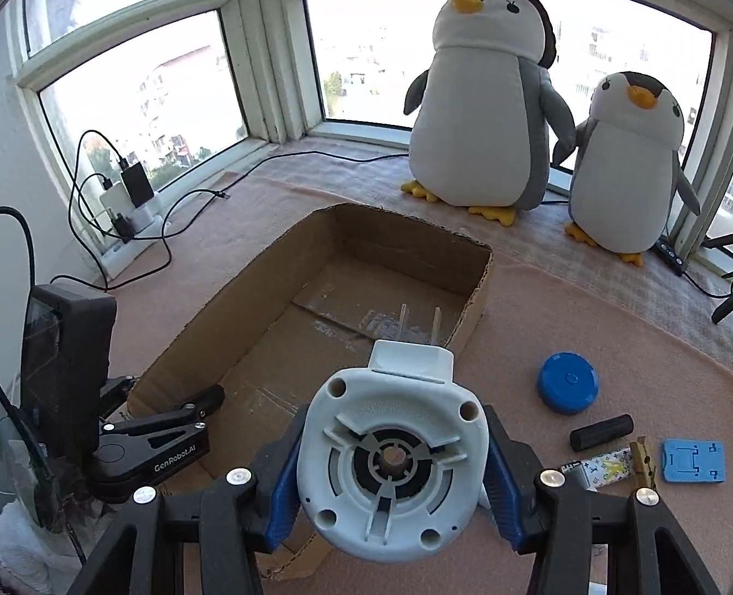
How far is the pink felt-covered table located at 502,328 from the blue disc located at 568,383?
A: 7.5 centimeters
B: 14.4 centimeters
A
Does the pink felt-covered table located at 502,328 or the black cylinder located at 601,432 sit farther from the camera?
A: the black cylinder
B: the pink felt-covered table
B
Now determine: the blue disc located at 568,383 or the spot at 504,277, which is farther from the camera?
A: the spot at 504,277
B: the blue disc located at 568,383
A
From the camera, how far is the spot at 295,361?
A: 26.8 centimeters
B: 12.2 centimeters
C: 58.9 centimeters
A
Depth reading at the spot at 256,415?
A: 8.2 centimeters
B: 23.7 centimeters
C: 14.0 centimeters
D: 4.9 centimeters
B
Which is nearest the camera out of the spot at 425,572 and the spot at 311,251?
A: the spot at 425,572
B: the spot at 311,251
A
